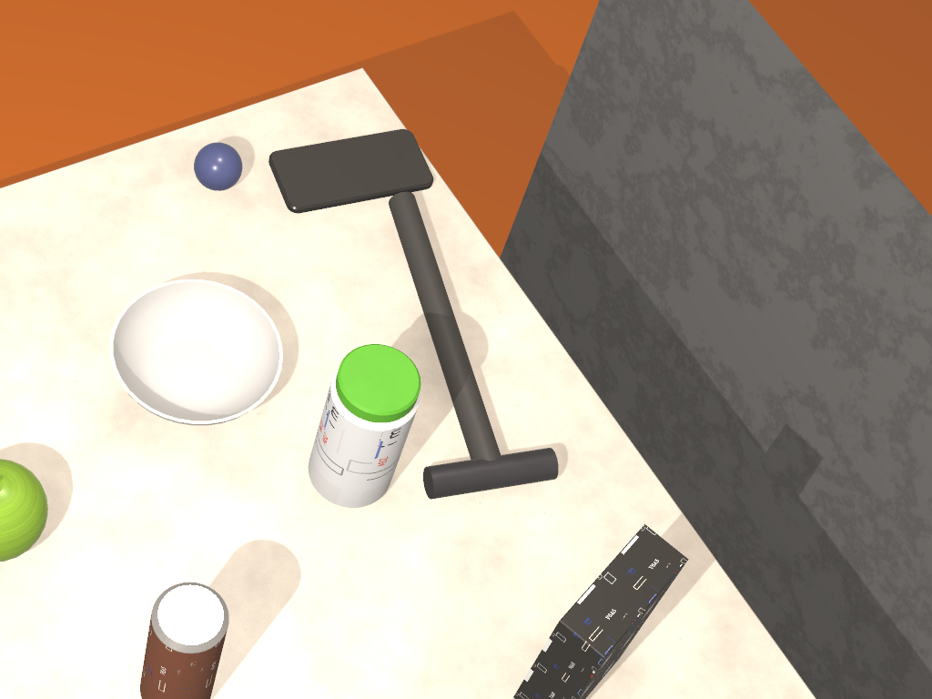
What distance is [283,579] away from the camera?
1.404 metres

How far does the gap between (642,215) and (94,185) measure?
0.650 meters

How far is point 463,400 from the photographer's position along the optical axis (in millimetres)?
1503

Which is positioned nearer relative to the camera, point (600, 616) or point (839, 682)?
point (600, 616)

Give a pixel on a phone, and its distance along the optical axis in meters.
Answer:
(349,170), 1.632 meters

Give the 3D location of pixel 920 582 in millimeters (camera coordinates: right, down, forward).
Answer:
(453, 232, 1783)

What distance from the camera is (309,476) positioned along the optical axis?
1.451 meters

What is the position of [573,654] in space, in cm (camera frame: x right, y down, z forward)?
(7.5, 21.3, 125.0)

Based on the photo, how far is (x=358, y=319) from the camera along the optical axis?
1555 mm

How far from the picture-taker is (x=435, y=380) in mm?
1536

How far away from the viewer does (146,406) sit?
142.3 cm

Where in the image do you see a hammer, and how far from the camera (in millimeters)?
(460,379), 1513 millimeters

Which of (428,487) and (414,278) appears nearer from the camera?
(428,487)

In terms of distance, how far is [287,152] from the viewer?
162.8 centimetres

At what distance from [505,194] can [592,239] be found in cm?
41.9

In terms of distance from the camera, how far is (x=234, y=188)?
1603mm

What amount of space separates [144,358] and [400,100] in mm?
1110

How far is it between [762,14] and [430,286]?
1388 millimetres

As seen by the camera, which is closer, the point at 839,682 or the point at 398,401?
the point at 398,401
